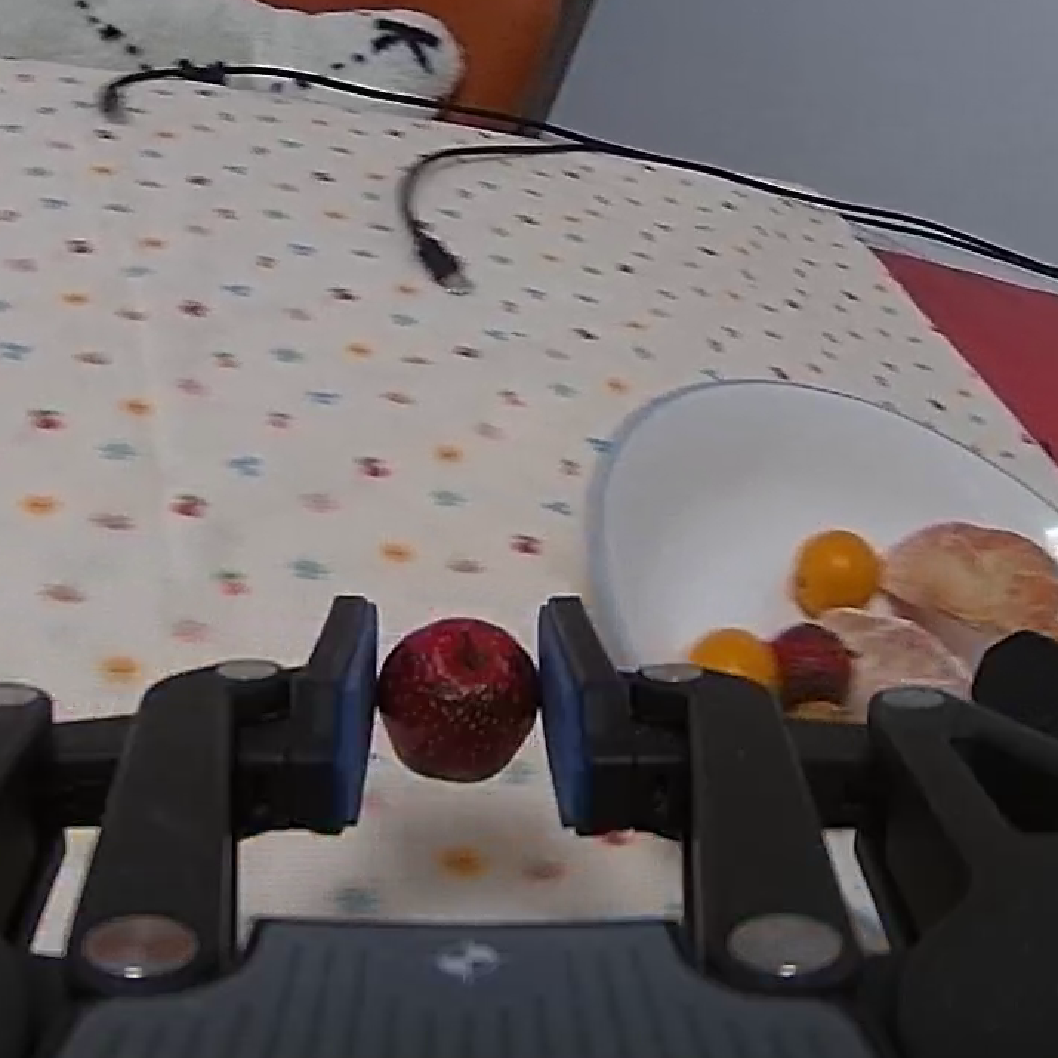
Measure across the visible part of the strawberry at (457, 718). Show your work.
True size ≈ 2.3 cm
Opposite edges: (457, 617), (457, 783)
Apparent size = 783 - 617 = 166 px
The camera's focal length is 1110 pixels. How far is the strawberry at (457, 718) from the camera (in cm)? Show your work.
Distance = focal length * true size / apparent size = 1110 * 2.3 / 166 = 15.4 cm
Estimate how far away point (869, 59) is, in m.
1.21
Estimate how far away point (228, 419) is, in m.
0.29
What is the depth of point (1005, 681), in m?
0.15
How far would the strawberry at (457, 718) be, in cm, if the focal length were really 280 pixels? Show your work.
Distance = focal length * true size / apparent size = 280 * 2.3 / 166 = 3.9 cm
